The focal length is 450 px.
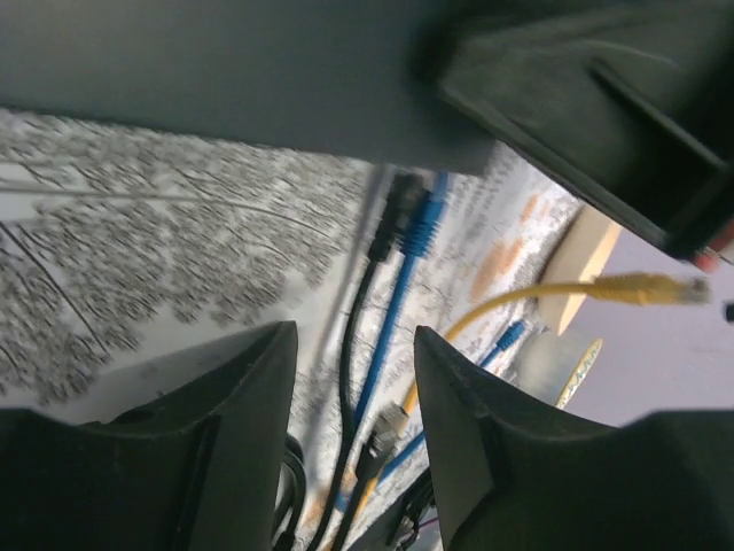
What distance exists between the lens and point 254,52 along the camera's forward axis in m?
0.064

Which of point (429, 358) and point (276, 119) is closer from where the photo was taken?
point (276, 119)

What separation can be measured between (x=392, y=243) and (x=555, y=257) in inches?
13.51

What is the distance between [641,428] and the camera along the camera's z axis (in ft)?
0.114

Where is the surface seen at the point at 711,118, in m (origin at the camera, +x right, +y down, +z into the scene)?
(0.094, -0.043, 0.118)

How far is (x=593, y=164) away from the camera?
0.119 m

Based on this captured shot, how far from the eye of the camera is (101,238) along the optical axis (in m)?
0.088

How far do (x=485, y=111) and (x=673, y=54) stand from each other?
0.050m

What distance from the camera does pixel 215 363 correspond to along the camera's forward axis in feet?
0.428

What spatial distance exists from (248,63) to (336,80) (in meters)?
0.021

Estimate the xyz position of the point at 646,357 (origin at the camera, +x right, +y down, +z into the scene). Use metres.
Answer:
(0.400, 0.108, 0.617)

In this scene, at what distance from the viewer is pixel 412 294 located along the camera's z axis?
22.1 centimetres

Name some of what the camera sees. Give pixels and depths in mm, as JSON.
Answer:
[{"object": "blue plug", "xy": [427, 218], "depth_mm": 157}, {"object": "black plug", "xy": [398, 206], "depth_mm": 149}, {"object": "free plug", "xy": [642, 287], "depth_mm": 191}]

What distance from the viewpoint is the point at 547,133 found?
11.0 centimetres

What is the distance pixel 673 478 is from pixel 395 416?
0.152 meters

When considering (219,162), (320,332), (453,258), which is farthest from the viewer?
(453,258)

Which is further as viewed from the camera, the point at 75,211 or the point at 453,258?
the point at 453,258

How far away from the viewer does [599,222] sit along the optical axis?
1.438 feet
